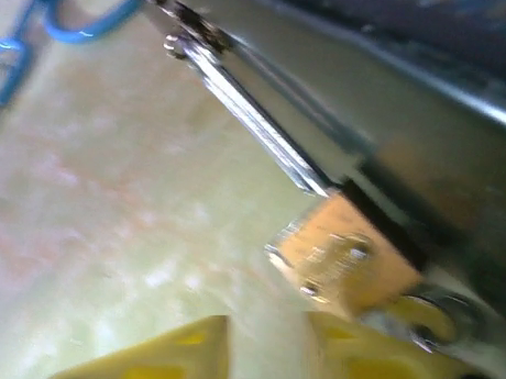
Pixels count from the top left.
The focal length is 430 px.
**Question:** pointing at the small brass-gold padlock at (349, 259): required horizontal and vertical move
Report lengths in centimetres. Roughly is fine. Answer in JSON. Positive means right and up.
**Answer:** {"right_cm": 2, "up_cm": 2}

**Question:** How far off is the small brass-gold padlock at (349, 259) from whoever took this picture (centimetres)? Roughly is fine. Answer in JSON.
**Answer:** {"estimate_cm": 9}

